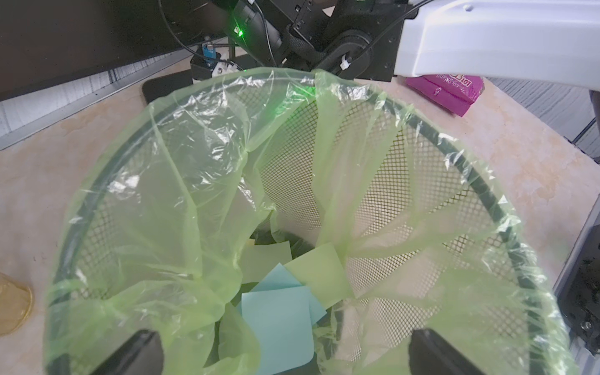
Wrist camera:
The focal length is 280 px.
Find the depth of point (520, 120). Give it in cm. 60.5 centimetres, roughly.
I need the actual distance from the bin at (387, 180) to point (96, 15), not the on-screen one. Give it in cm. My estimate is 27.0 centimetres.
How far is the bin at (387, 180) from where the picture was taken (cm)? Close to 21.1 centimetres.
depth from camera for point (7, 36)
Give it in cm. About 19.4 centimetres from the camera.
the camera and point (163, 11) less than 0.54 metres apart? Yes
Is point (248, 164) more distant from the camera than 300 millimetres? No
